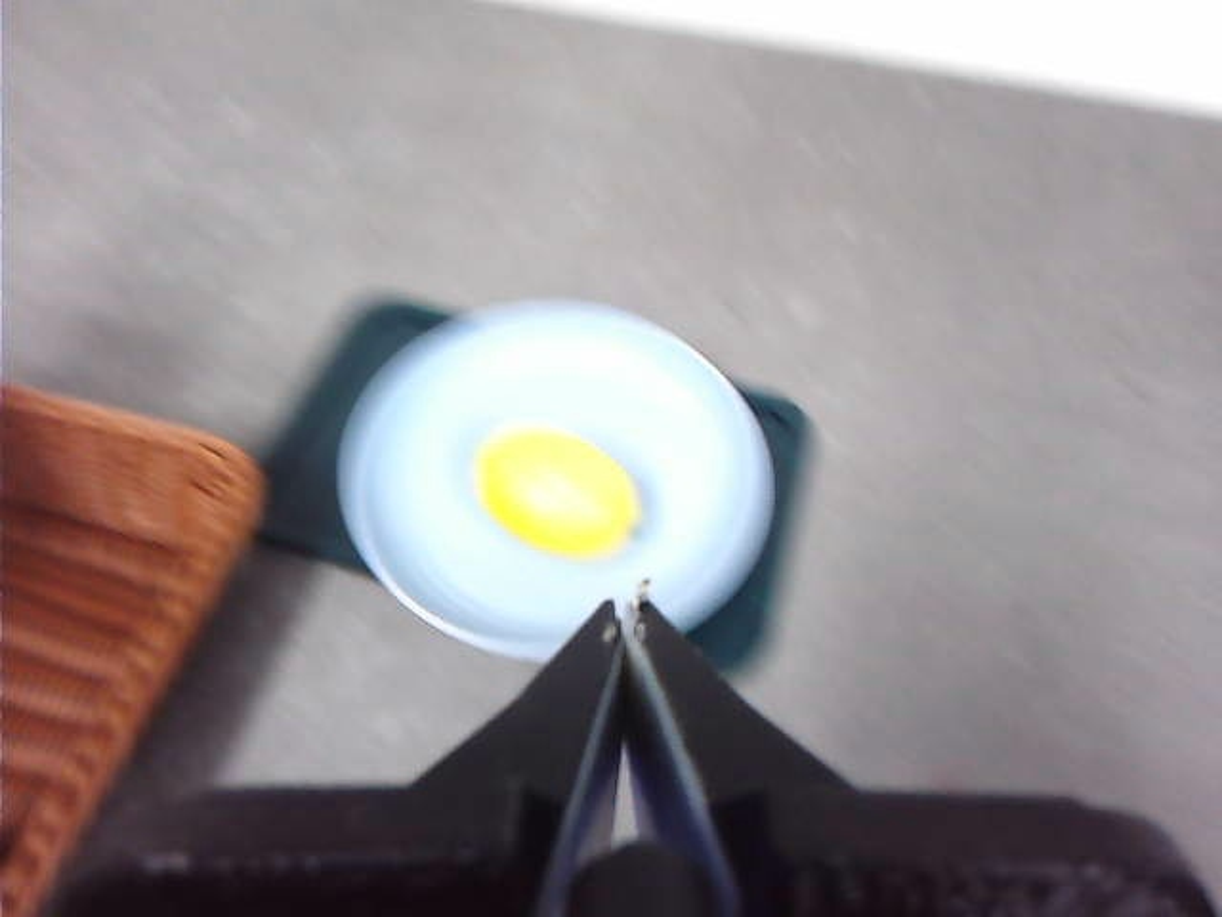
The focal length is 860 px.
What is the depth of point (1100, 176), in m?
0.597
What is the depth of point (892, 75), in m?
0.660
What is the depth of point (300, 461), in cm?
44.2
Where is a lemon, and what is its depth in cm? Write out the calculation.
Location: (558, 491)
Edge pixels: (476, 453), (631, 531)
Size in the image = sqrt((631 - 476)^2 + (531 - 453)^2) = 174 px
True size ≈ 7.9 cm
Distance from the camera = focal length * true size / size in the image = 860 * 7.9 / 174 = 39.0 cm
